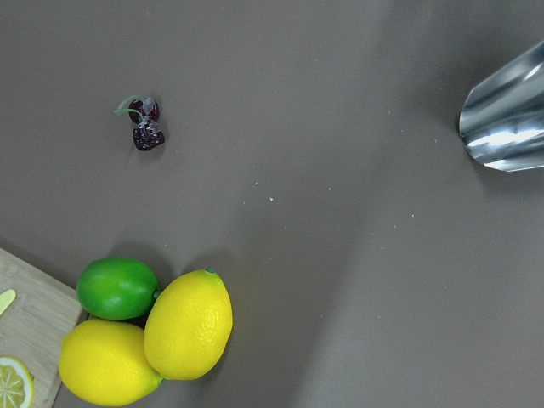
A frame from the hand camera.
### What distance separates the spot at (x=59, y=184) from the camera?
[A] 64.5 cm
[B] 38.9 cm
[B]

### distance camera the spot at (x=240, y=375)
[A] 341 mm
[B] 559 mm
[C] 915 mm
[A]

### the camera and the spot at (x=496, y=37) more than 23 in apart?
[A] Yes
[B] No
[B]

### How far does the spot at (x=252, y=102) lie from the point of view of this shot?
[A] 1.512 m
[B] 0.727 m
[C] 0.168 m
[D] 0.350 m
[D]

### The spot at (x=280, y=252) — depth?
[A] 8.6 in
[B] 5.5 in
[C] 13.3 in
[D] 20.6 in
[C]

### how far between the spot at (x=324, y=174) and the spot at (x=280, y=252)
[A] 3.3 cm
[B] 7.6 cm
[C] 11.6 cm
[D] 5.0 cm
[B]

